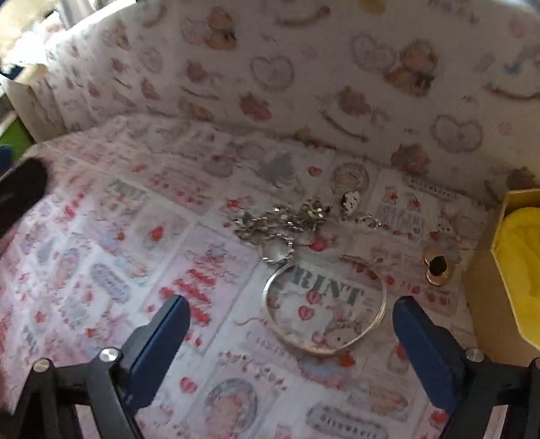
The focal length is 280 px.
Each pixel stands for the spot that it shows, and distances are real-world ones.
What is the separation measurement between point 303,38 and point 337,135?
0.080 m

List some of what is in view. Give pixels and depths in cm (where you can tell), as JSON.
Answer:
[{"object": "patterned cloth-covered worktop", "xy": [249, 403], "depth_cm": 11.8}, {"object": "dark stone", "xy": [437, 268], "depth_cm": 13.9}, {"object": "thin silver metal bangle", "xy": [324, 311]}]

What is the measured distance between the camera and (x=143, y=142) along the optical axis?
0.833 feet

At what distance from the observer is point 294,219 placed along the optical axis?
0.177 meters

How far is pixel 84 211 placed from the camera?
0.695 ft

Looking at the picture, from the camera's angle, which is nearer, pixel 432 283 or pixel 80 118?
pixel 432 283

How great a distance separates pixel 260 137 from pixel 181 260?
0.121 metres

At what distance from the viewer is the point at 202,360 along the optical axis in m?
0.134

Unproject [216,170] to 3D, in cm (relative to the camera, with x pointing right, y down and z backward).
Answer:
(-4.2, -3.9, -21.1)

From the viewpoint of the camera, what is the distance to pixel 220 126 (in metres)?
0.243

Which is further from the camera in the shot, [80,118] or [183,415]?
[80,118]

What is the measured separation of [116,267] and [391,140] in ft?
0.705

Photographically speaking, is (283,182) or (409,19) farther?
(283,182)

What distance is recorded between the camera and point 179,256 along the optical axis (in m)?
0.173

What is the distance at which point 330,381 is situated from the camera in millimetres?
118

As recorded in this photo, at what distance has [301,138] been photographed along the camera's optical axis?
0.711 feet

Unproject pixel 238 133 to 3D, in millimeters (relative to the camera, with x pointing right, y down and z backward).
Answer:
(-29, -76, -233)

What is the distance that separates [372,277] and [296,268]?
0.147ft
